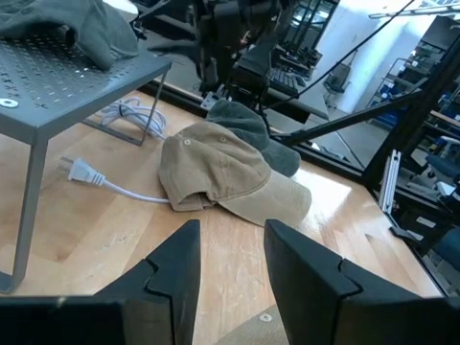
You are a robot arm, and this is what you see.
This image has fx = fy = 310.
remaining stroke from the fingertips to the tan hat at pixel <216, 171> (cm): 26.4
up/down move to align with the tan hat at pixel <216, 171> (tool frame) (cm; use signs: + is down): 6.9
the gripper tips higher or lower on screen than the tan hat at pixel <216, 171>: lower
